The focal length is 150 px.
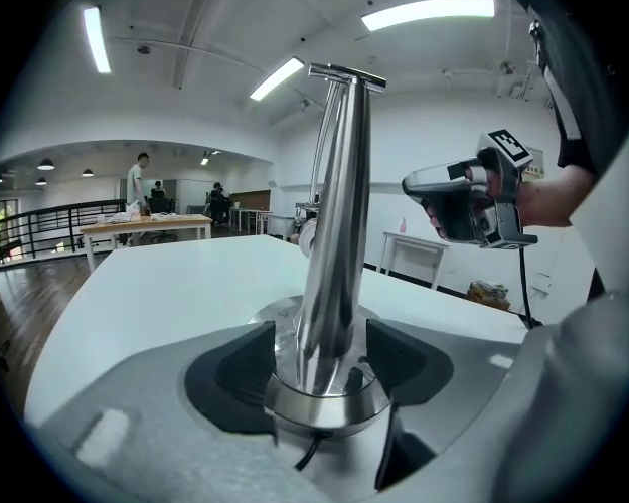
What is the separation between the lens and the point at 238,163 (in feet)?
16.841

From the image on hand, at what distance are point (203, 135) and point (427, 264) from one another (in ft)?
16.141

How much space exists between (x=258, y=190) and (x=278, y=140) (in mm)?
1944

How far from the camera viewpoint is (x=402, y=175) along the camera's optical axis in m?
1.940

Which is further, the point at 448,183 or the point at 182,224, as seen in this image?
the point at 182,224

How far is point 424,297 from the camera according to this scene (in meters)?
0.259

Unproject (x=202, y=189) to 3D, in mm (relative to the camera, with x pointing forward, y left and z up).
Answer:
(4759, 4240, 2308)

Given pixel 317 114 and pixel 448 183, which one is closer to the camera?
pixel 448 183

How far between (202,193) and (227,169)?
4.482 ft

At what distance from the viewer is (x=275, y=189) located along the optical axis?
4166mm

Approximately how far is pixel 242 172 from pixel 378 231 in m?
5.609

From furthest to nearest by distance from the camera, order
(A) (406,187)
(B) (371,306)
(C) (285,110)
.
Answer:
(C) (285,110), (B) (371,306), (A) (406,187)

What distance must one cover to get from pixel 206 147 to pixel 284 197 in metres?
2.254

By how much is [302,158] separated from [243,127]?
66.97 inches

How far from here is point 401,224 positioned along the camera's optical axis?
2128 millimetres

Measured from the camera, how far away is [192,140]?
7.288 feet

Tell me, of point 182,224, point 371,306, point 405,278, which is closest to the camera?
point 371,306

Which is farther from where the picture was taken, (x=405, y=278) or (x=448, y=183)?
(x=405, y=278)

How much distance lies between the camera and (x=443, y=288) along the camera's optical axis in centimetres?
180.1

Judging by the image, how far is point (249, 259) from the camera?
1.307ft

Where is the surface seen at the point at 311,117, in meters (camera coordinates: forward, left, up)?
(2.811, 0.090, 3.123)

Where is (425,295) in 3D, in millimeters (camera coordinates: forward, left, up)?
(267, -229, -93)

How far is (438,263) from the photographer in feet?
6.077
